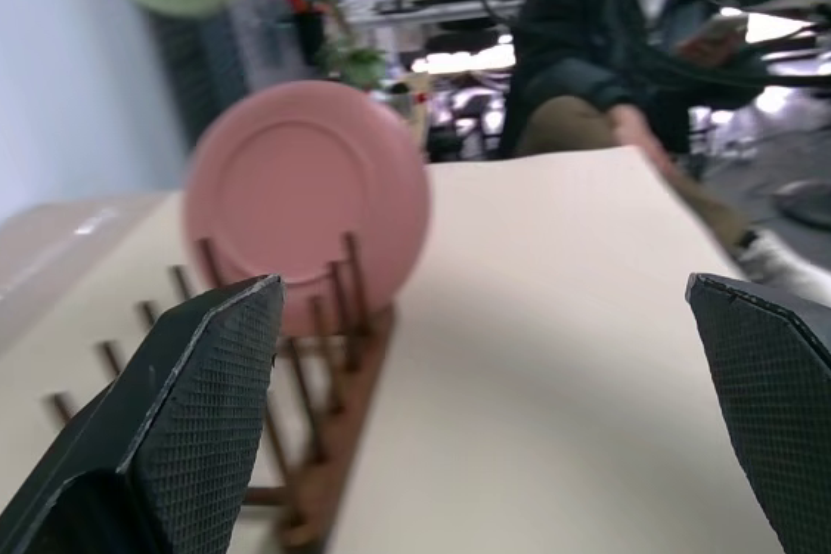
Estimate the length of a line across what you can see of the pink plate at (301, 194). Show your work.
Real size ≈ 14.7 cm
Endpoints: (211, 129), (409, 273)
Size in the image = √((409 - 211)² + (273 - 129)²) = 245 px
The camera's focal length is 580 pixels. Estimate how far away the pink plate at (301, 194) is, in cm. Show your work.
Distance = focal length × real size / size in the image = 580 × 14.7 / 245 = 34.8 cm
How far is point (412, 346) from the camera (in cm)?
41.0
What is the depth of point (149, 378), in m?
0.07
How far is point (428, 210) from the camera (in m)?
0.37
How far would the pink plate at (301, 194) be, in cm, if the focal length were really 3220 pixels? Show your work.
Distance = focal length × real size / size in the image = 3220 × 14.7 / 245 = 193.2 cm
